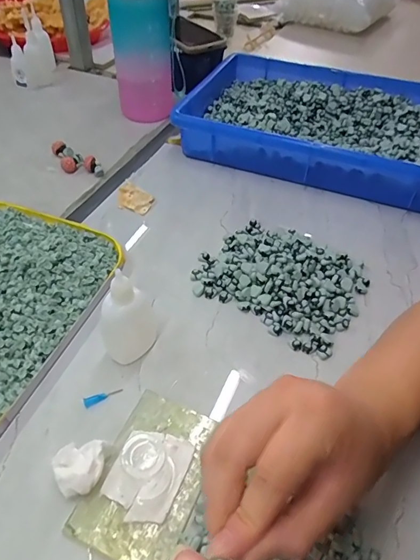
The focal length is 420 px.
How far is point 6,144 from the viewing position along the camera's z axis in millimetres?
603

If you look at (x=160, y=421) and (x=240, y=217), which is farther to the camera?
(x=240, y=217)

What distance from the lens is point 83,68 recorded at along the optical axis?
77.5cm

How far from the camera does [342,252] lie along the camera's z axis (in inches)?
17.53

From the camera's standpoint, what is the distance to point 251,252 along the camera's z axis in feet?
1.419

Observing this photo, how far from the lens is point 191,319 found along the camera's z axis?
0.393m

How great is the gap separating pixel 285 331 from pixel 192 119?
296 millimetres

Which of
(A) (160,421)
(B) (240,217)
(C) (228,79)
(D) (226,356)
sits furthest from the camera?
(C) (228,79)

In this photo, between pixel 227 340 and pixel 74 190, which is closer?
pixel 227 340

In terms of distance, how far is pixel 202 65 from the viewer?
26.83 inches

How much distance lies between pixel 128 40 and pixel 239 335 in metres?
0.441

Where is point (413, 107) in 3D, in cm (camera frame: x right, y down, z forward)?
(28.8, -24.4, 59.7)

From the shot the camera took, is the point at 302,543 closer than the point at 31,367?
Yes

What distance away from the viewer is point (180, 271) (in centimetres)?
42.9

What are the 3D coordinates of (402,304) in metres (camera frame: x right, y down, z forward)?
(0.184, 0.024, 0.408)

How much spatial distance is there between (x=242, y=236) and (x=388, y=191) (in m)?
0.185

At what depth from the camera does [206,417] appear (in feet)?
1.049

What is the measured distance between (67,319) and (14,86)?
0.539m

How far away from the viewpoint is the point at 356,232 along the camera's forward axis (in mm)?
472

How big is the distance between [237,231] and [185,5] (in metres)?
0.845

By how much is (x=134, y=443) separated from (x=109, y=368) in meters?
0.090

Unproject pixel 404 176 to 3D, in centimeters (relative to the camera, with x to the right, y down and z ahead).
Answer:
(21.5, -11.4, 46.8)

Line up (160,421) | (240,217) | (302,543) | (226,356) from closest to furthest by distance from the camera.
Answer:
1. (302,543)
2. (160,421)
3. (226,356)
4. (240,217)
